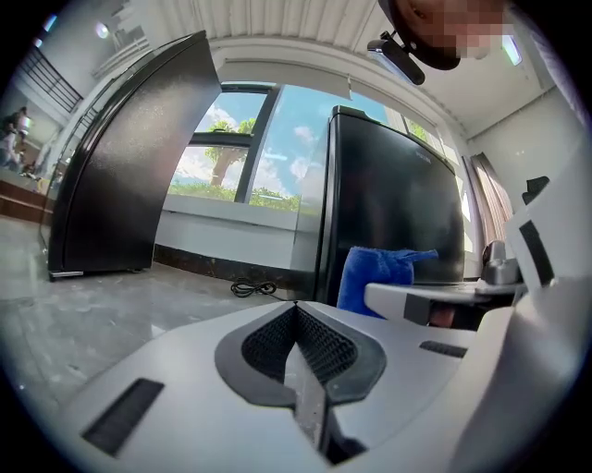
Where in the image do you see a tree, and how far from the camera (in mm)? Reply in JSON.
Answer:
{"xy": [222, 164], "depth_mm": 1048}

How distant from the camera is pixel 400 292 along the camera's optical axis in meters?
0.085

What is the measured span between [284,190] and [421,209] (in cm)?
100.1

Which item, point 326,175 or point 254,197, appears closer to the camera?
point 326,175

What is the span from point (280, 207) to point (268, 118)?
0.857 m

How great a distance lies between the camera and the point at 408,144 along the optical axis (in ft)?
0.725

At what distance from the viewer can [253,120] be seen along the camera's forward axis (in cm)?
110.4

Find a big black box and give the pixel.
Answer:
(129, 157)

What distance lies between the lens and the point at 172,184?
3.236 feet

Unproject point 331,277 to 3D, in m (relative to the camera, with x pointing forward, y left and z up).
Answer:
(0.182, -0.051, -0.060)

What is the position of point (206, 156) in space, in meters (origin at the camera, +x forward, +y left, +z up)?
(1.041, 0.787, 0.698)

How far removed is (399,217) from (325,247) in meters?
0.138

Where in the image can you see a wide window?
[236,138]

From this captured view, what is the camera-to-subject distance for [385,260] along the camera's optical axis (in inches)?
4.73

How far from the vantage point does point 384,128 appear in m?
0.218

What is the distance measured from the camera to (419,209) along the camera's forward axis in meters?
0.208

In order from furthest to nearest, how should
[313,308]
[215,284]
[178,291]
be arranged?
1. [215,284]
2. [178,291]
3. [313,308]

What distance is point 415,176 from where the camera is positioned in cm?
21.4

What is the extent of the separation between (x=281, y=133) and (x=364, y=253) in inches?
56.83

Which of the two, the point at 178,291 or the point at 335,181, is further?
the point at 178,291
